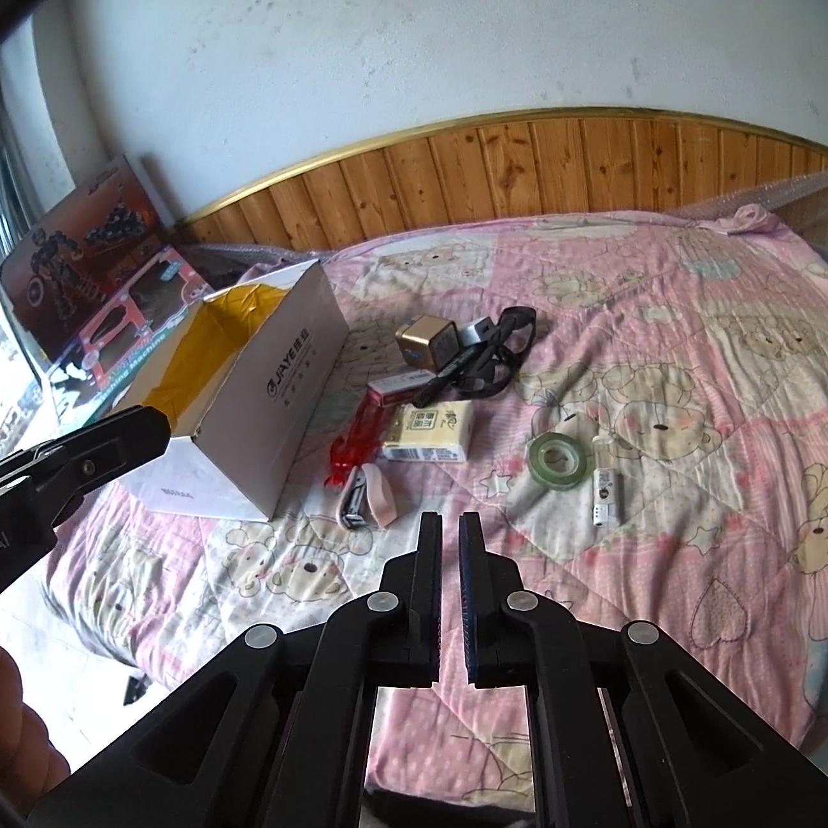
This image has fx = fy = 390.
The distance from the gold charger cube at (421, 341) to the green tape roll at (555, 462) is 7 in.
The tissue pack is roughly 2 in across.
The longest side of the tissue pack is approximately 3 in.
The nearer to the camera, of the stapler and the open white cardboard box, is the stapler.
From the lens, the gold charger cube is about 16 in away.
